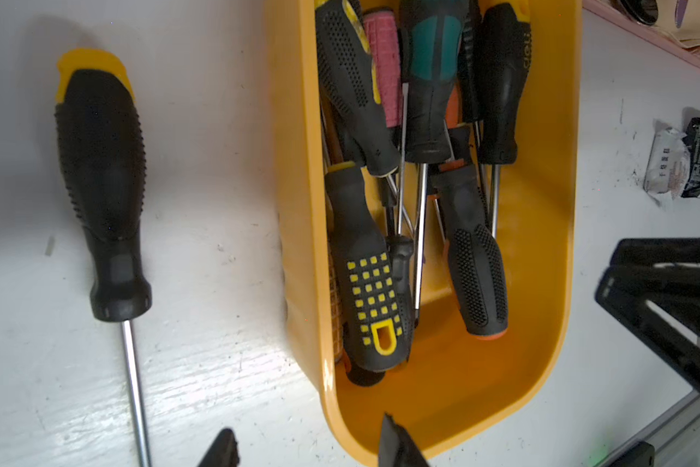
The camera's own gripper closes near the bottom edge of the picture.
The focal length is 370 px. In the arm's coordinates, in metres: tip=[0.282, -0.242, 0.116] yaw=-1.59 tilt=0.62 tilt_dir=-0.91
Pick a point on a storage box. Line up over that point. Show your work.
Storage box: at (548, 197)
Spot straight below the gripper: (212, 324)
Error right in the picture ~ 0.171 m
Error up in the picture ~ 0.059 m
Picture right, in the arm's axes = (cos(yaw), sin(yaw)) = (cos(-1.59), sin(-1.59)) = (-0.019, -1.000)
Picture up, in the arm's axes = (-sin(yaw), cos(yaw)) = (1.000, -0.019)
Move = error right * picture right + error up * picture up = 0.171 * (-0.019, -1.000) + 0.059 * (1.000, -0.019) = (0.056, -0.172) m
Target = tip + move = (0.282, -0.242) + (0.056, -0.172) = (0.338, -0.414) m
Length of the move = sqrt(0.056**2 + (-0.172)**2) = 0.181 m
Lined up before moving (within 0.02 m)? 0.181 >= 0.02, so no
